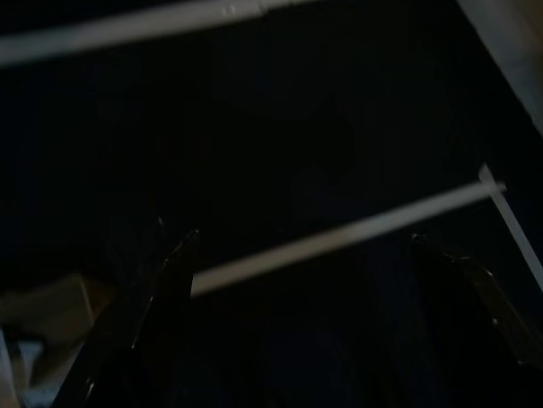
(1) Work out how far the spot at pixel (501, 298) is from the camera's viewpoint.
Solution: 2.9 inches.
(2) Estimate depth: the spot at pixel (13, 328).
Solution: 16.3 inches.
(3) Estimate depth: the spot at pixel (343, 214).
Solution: 20.0 inches.
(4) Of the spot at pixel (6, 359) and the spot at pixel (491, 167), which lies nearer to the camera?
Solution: The spot at pixel (6, 359).
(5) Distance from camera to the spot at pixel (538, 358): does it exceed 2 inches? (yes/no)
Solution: Yes.
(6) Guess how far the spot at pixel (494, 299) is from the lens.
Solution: 2.9 inches.
